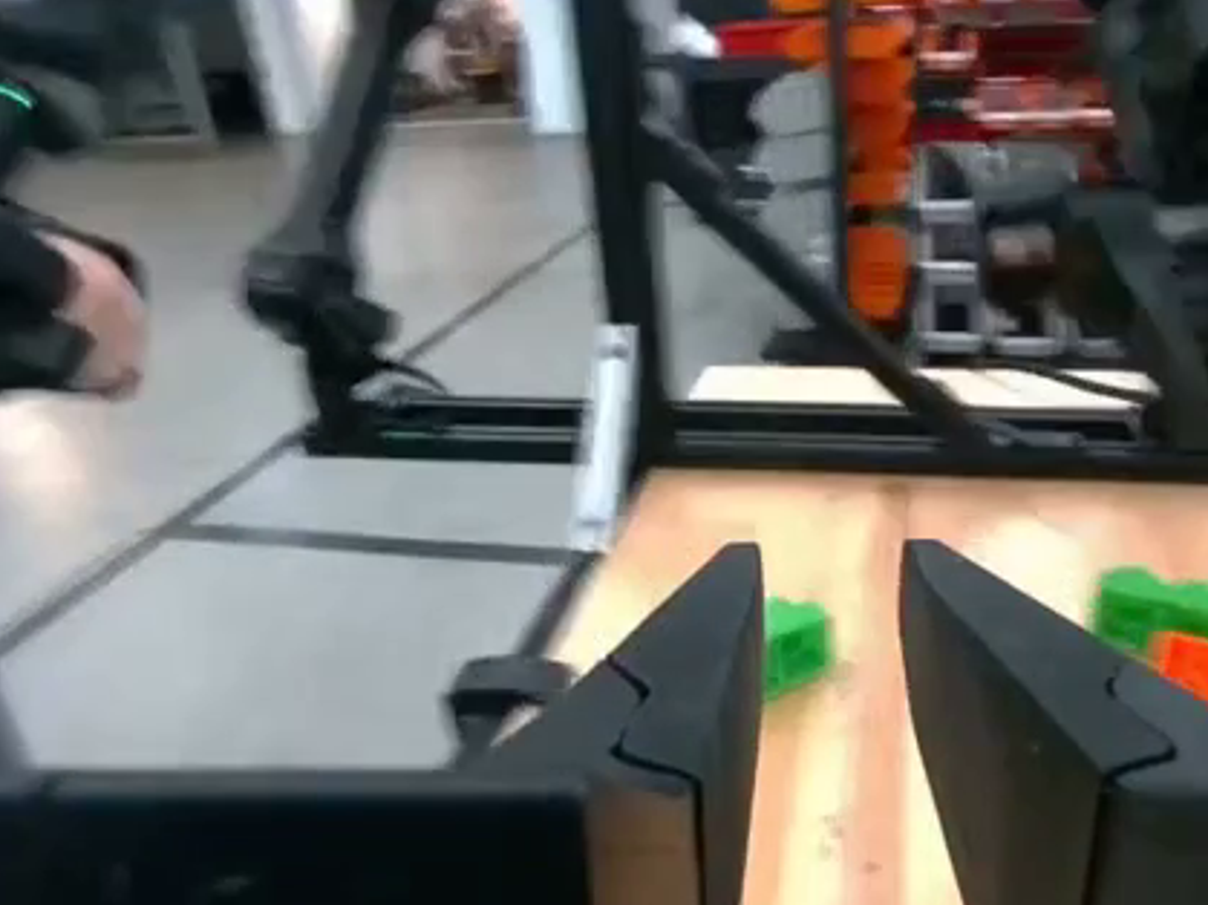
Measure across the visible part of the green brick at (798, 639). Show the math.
Actual size ≈ 4.0 cm
Opposite edges: (798, 603), (798, 687)
Size in the image = 687 - 603 = 84 px
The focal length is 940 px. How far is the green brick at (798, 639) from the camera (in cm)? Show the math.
Depth = focal length · actual size / size in the image = 940 · 4.0 / 84 = 44.8 cm
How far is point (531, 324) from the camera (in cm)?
344.5
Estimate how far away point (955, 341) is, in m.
2.271
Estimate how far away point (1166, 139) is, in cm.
32.6
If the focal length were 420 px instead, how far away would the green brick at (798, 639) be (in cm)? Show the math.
Depth = focal length · actual size / size in the image = 420 · 4.0 / 84 = 20.0 cm
